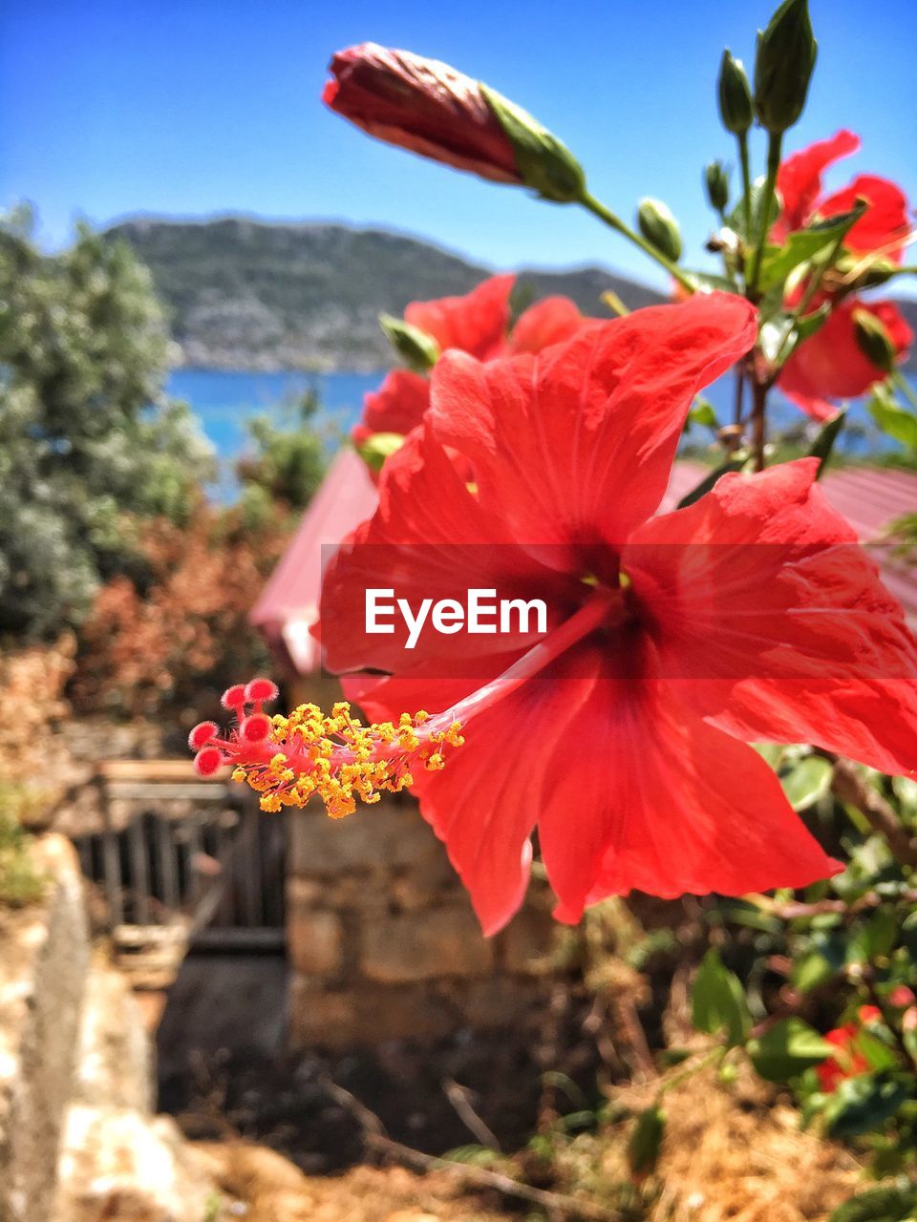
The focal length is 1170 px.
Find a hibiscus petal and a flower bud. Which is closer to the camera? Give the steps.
Hibiscus petal: pixel (587, 418), depth: about 21.0 cm
Flower bud: pixel (450, 118), depth: about 23.6 cm
Comparison: 21.0 < 23.6
Answer: hibiscus petal
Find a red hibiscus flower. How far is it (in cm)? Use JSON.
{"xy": [468, 336], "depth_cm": 27.1}
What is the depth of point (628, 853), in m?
0.212
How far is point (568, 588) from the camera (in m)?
0.230
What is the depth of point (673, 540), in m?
0.210
